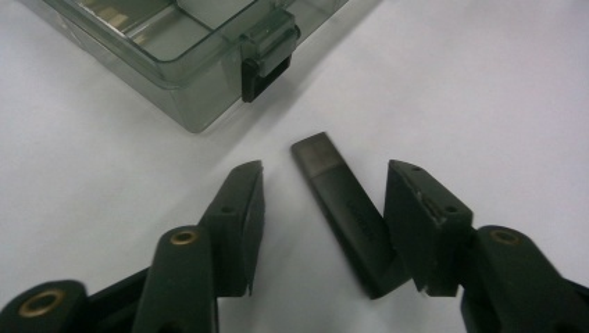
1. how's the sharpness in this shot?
a bit soft and grainy
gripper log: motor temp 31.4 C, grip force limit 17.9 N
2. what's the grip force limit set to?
17.9 N
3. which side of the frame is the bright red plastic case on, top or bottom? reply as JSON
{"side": "top", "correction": "the case is translucent grey-green, not bright red"}
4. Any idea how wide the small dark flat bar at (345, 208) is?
~0.6 in.
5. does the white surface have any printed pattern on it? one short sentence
No, the white surface looks plain with just soft shadows.
